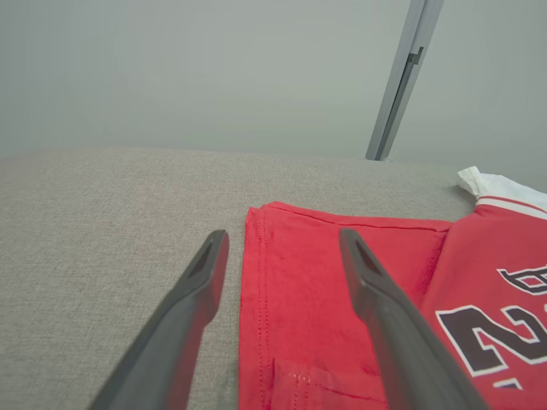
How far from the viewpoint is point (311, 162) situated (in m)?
0.377

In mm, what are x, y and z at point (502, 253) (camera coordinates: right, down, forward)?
(203, 43, 227)

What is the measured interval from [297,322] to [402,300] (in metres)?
0.112

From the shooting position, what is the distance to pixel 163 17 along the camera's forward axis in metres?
0.539

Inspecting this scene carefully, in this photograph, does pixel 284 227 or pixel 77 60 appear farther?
pixel 77 60

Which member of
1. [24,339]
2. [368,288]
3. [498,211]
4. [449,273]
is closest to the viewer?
[368,288]

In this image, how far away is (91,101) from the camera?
2.018ft

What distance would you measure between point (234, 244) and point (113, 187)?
15.8cm

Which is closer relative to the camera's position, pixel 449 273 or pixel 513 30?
pixel 449 273

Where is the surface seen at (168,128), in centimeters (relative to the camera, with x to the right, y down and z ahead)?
(-23.9, -17.5, 65.5)

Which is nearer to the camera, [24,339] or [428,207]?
[24,339]

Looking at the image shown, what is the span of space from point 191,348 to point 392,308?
0.052m

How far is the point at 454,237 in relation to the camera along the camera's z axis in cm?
23.3

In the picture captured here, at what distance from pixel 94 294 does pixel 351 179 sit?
0.920 feet

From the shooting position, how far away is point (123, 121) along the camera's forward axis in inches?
25.31

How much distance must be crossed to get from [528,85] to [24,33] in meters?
1.099

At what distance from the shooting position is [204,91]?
0.614 meters

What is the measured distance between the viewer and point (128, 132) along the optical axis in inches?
25.82

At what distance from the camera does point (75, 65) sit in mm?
577

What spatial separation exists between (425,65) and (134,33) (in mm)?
610

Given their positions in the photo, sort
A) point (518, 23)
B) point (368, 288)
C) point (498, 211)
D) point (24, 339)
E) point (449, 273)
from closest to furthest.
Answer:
point (368, 288)
point (24, 339)
point (449, 273)
point (498, 211)
point (518, 23)

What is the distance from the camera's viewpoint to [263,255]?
21.3 cm

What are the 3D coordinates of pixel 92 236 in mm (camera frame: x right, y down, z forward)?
(-146, 25, 230)
